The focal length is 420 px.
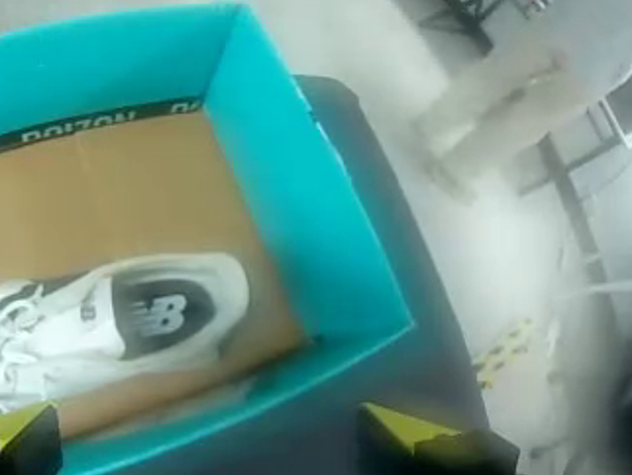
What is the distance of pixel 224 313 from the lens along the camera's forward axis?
0.253 metres

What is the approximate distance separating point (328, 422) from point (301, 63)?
1.600 m

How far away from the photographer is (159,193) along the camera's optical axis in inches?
14.64

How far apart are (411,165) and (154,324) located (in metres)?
1.671

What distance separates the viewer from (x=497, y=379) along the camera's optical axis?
5.395ft

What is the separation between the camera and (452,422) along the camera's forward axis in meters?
0.464

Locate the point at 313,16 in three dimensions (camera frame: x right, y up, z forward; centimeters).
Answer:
(4.0, 108.7, 185.5)

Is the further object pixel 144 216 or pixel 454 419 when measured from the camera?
pixel 454 419

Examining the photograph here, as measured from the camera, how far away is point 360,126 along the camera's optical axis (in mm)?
533

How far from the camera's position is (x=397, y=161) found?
173.7 centimetres

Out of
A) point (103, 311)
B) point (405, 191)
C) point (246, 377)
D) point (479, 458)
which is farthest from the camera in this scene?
point (405, 191)

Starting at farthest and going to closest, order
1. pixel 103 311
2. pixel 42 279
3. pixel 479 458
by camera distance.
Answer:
1. pixel 42 279
2. pixel 103 311
3. pixel 479 458

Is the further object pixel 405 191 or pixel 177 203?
pixel 405 191

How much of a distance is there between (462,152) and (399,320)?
1616mm

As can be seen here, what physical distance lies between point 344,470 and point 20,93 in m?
0.464

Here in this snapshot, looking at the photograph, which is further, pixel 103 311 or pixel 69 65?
pixel 69 65

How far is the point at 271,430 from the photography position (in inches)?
13.96

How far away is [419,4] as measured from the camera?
2.414 metres

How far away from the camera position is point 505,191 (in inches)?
82.60

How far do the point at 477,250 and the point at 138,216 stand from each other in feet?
5.684

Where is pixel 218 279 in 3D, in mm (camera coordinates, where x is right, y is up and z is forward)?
(-60, -26, 252)

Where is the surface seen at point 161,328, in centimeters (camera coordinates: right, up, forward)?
(-9.1, -5.5, 23.1)

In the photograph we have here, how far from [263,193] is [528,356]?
1.914 meters
